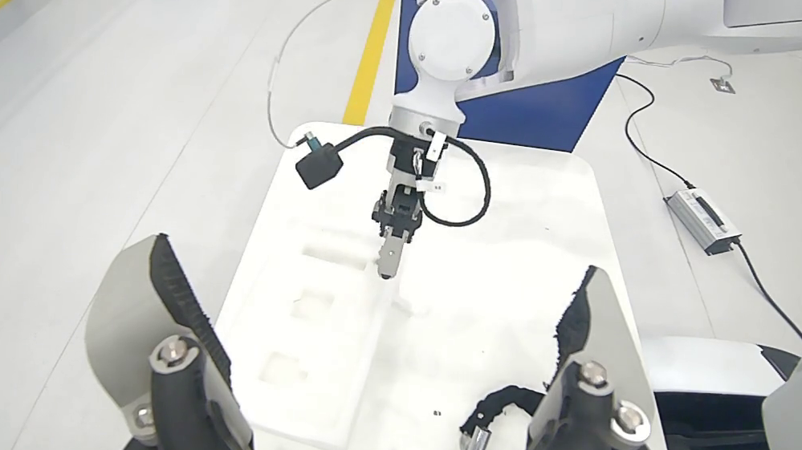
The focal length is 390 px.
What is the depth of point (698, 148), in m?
1.771
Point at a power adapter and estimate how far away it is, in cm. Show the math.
Pixel: (714, 232)
Opposite edges: (679, 190), (728, 249)
Size in the image = sqrt((728 - 679)**2 + (249 - 190)**2) = 77 px
Physical size ~ 28.5 cm
Depth = focal length * physical size / size in the image = 390 * 28.5 / 77 = 144.4 cm
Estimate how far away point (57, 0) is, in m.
2.287
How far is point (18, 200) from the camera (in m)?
1.380
